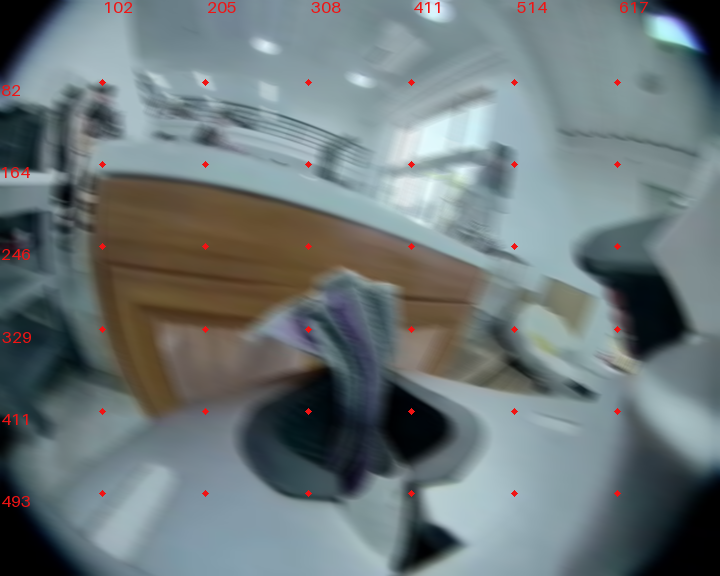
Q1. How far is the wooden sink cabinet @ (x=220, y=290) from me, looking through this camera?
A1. 14 cm

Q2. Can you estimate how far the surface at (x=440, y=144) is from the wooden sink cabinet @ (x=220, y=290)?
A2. 501 cm

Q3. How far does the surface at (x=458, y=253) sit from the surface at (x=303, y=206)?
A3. 25 cm

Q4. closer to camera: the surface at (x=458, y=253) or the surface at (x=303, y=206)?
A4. the surface at (x=303, y=206)

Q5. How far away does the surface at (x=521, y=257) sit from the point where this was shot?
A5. 185 cm

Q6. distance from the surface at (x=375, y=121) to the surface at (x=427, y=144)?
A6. 255 cm

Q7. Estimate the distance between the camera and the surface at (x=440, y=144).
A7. 325 cm

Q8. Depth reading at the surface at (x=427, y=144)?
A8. 358 cm

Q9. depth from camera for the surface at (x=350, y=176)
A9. 537 cm

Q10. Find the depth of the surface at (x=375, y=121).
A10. 465 cm

